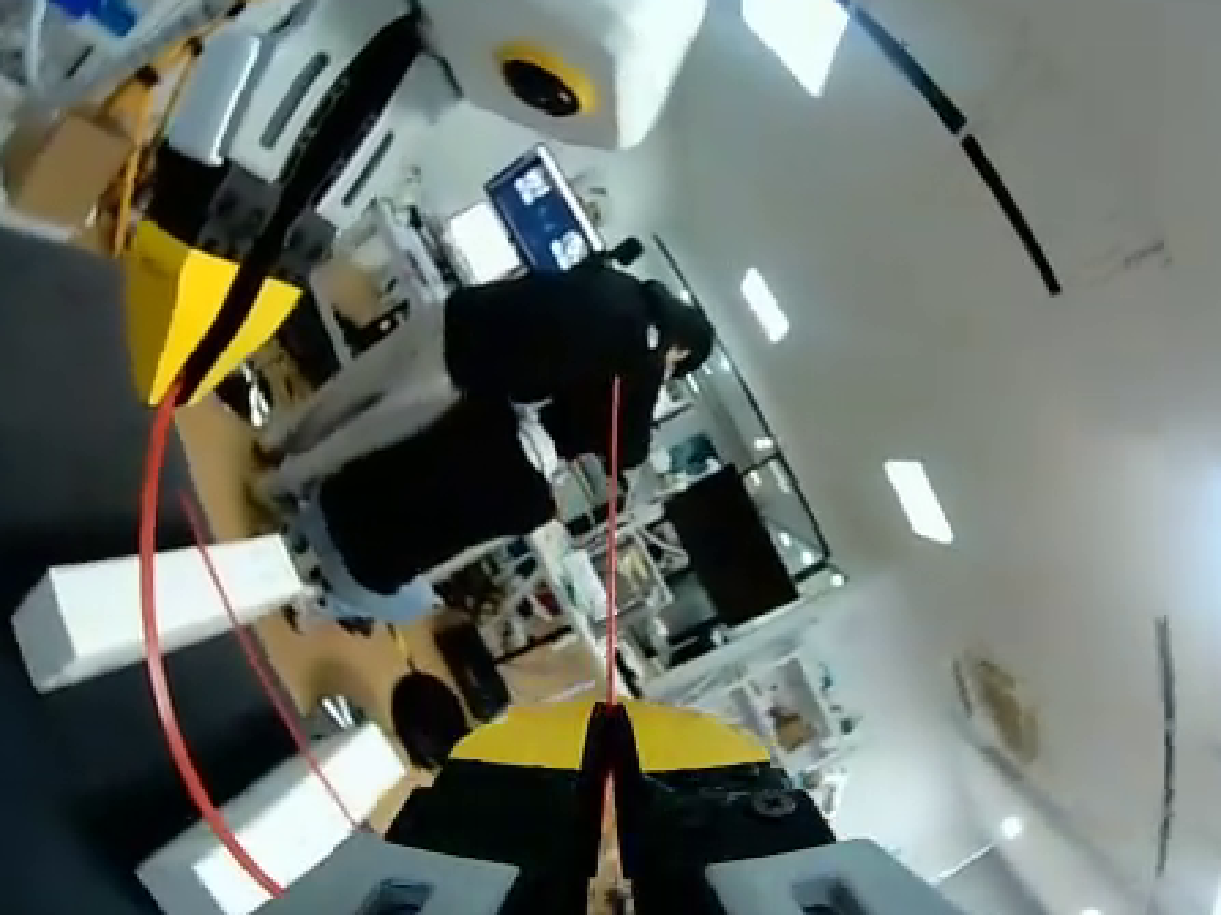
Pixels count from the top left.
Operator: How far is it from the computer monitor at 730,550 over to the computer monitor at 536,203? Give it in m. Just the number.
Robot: 1.716
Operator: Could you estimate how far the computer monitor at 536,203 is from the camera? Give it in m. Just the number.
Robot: 2.393
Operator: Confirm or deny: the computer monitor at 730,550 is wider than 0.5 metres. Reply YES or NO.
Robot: NO
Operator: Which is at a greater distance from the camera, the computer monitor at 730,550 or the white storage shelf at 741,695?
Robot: white storage shelf
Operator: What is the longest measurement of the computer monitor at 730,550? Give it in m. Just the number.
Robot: 0.593
